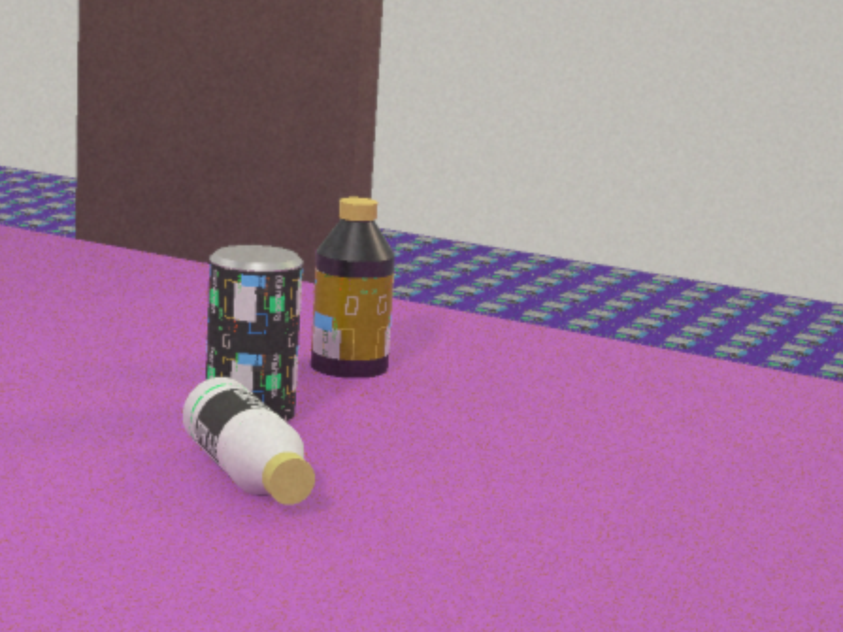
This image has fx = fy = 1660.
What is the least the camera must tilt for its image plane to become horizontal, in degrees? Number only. 75
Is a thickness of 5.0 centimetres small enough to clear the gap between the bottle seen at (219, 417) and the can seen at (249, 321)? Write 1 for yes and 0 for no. 0
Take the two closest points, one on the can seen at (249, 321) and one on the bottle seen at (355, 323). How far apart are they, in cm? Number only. 9.7
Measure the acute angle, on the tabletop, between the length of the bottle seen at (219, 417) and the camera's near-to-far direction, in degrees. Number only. 27
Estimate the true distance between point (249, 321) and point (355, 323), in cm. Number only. 16.8
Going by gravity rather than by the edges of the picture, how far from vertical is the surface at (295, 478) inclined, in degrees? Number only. 0
